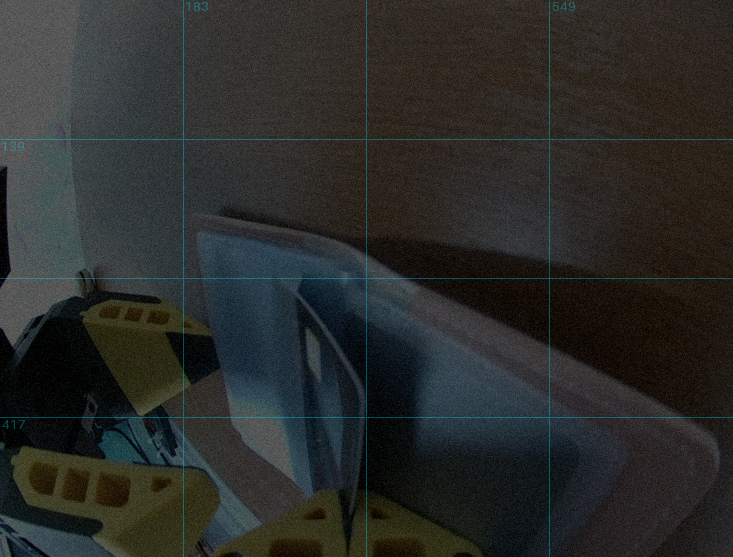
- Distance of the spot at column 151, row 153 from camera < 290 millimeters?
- Yes.
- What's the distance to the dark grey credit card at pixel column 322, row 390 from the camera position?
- 88 millimeters.
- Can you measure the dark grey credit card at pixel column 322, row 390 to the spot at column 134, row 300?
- 106 millimeters.
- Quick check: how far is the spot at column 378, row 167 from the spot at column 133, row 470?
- 94 millimeters.
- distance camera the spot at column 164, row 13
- 117 millimeters.
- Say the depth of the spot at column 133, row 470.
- 80 millimeters.
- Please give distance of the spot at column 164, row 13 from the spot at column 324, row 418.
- 182 millimeters.
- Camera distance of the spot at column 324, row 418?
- 90 millimeters.
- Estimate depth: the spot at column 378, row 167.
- 75 millimeters.
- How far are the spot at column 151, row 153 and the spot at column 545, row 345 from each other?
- 183 millimeters.
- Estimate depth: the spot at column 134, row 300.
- 144 millimeters.
